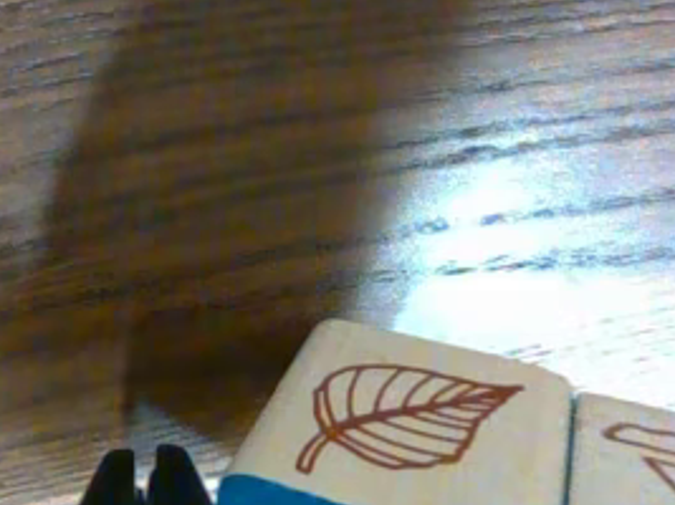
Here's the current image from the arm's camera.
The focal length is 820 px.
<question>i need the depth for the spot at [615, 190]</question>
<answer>4.8 in</answer>
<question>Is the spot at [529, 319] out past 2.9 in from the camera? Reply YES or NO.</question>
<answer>YES</answer>
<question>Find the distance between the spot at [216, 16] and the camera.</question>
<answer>3.2 in</answer>
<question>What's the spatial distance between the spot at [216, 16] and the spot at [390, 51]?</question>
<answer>0.9 in</answer>
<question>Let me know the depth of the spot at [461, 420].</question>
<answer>3.5 in</answer>
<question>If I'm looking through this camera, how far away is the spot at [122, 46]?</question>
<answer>3.1 in</answer>
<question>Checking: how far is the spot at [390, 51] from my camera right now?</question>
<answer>3.7 in</answer>
